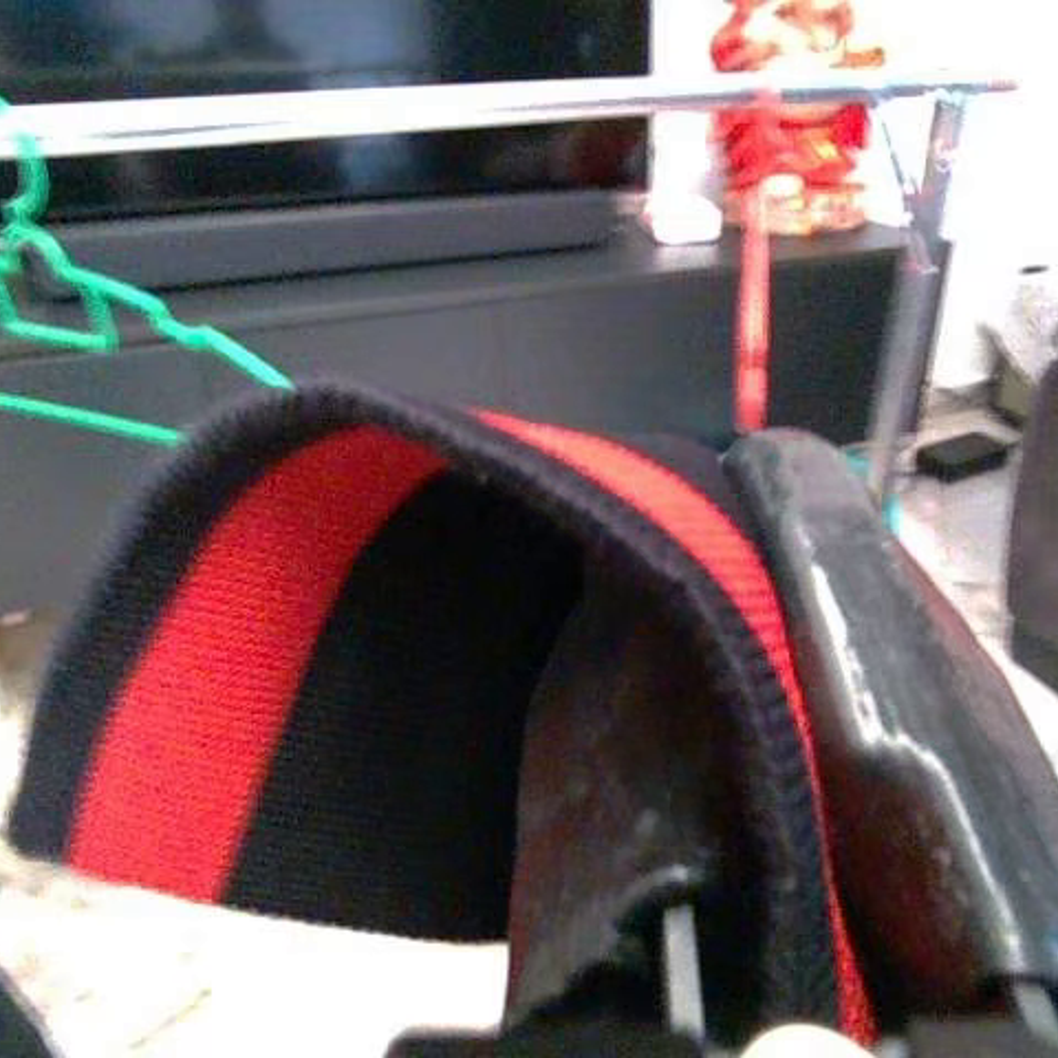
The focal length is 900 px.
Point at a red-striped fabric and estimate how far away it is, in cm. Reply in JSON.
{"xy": [206, 704], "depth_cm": 7.5}
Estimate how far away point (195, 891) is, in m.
0.08
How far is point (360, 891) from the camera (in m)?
0.09
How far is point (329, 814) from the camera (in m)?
0.08
